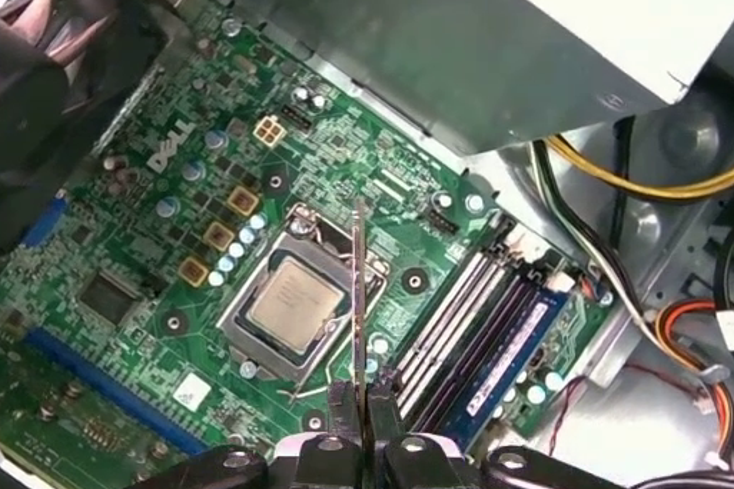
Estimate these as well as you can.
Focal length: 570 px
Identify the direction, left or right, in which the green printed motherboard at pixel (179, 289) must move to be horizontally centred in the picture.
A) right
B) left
A)
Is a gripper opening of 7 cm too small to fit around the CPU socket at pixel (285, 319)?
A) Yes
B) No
B)
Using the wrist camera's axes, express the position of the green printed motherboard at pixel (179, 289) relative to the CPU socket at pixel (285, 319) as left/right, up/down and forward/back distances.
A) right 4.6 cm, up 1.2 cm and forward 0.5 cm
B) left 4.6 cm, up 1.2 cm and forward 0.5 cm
B)
